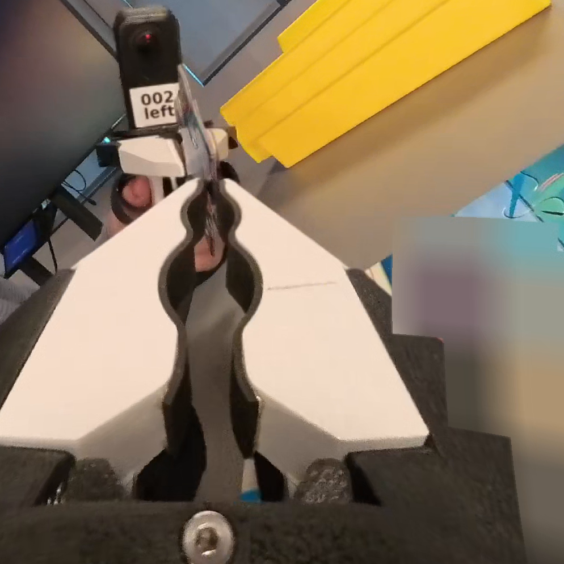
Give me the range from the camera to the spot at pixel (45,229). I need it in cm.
174.4 centimeters.
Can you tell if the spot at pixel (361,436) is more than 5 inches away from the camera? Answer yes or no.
No.
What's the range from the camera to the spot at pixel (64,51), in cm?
139.5 centimeters.
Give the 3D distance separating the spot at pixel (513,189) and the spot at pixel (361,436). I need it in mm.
204 millimeters.
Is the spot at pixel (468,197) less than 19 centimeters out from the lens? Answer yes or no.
No.
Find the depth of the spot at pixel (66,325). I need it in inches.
3.1 inches.
